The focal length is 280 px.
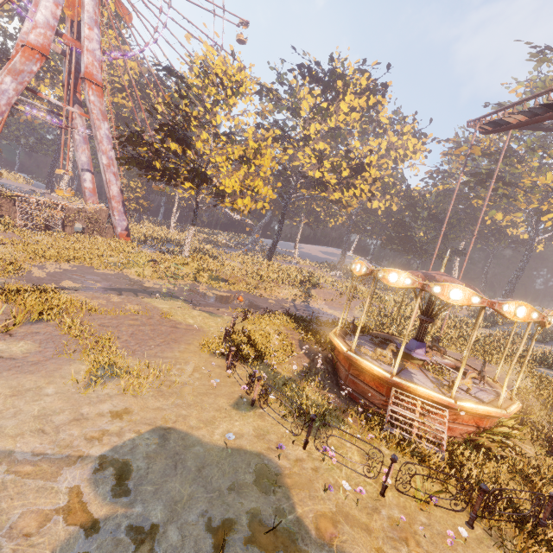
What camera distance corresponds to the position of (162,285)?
21.5 meters

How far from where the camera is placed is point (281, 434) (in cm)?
754

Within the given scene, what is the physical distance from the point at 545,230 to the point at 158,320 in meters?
65.4

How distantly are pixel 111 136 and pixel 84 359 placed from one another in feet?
94.5

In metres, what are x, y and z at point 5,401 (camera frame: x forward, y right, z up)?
(6.26, -6.13, -2.83)

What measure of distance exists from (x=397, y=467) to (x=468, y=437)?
378 centimetres

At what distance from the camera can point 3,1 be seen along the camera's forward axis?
22.7 meters

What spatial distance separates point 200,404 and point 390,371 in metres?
7.33

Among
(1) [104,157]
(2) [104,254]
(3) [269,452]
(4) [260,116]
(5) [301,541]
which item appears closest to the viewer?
(5) [301,541]

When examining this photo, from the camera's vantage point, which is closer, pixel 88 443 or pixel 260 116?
pixel 88 443

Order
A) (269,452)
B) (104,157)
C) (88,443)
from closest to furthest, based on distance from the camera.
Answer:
(88,443)
(269,452)
(104,157)

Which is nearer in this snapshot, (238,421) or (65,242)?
(238,421)

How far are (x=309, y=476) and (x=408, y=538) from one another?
2.16 meters

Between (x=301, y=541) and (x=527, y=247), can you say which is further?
(x=527, y=247)

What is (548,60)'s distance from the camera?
37.2 m

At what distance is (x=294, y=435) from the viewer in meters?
7.29

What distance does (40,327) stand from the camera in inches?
381

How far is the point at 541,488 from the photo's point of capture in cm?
841

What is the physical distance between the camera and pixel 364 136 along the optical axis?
56719mm

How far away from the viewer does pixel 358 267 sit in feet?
39.7

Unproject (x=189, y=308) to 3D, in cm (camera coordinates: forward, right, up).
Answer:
(1723, -541, -197)

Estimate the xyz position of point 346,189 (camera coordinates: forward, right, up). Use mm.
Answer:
(37125, 9339, 11660)

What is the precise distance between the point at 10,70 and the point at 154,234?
93.3 feet
